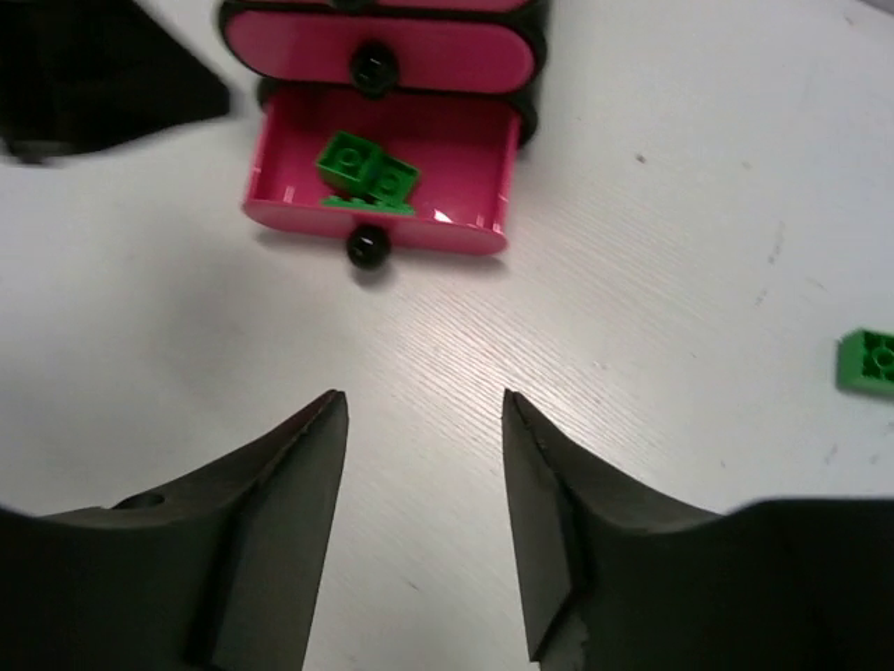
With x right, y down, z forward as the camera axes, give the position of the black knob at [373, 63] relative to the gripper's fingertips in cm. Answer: (-3.5, -17.5, 15.7)
